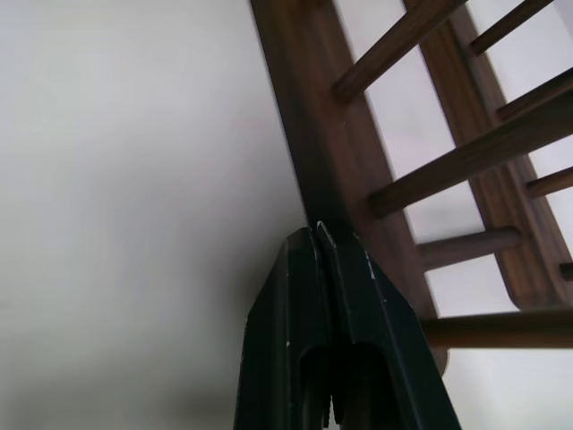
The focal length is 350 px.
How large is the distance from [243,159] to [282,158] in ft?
0.045

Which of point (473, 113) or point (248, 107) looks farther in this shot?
point (473, 113)

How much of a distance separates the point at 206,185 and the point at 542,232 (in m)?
0.148

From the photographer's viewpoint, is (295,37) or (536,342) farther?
(295,37)

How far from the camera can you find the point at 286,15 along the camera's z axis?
0.119 metres

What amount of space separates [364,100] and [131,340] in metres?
0.102

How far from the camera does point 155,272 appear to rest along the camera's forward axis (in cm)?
8.7

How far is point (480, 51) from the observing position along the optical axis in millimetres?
170

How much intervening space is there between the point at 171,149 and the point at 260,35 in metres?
0.058

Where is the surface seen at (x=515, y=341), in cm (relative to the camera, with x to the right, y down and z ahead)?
(5.0, 2.7, 7.6)

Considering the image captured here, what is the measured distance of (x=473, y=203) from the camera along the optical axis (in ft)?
0.518

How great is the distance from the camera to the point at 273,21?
121 mm

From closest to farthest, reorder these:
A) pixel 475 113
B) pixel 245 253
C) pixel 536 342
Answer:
pixel 536 342 < pixel 245 253 < pixel 475 113

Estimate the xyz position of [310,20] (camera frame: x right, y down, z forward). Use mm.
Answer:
(10, -68, 121)

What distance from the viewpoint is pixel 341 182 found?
102 mm

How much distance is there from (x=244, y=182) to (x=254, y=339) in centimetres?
5.6

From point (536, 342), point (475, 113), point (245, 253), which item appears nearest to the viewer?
point (536, 342)

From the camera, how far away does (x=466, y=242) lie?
142mm

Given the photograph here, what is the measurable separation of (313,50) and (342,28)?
0.065 ft

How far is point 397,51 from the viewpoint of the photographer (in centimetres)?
9.8

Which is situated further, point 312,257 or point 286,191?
point 286,191

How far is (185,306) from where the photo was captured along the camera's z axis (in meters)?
0.088

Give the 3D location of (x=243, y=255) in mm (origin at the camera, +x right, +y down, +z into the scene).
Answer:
(-11, 11, 99)
